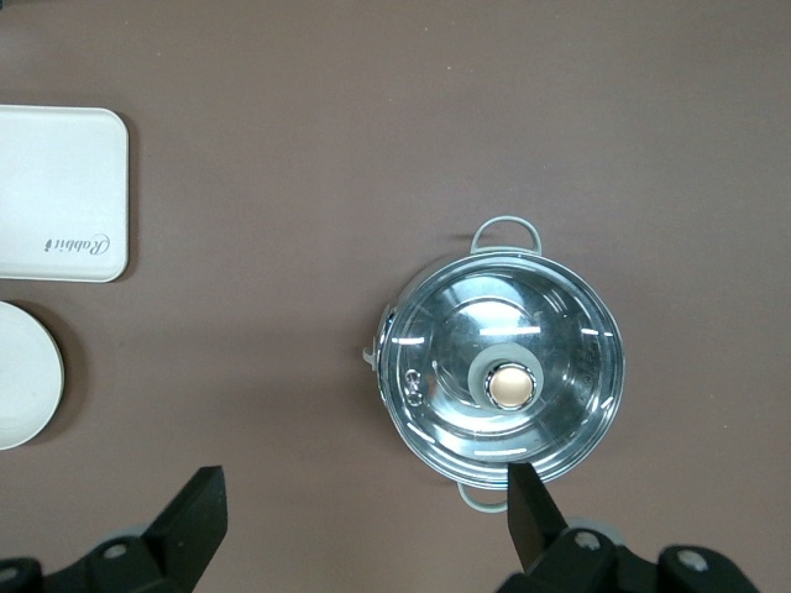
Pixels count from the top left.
To center the gripper on the pot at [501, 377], go left or right?
Answer:
Right, no doubt.
How much farther forward along the gripper's pointing direction is the pot than the fingertips?
Answer:
About 25.0 cm.
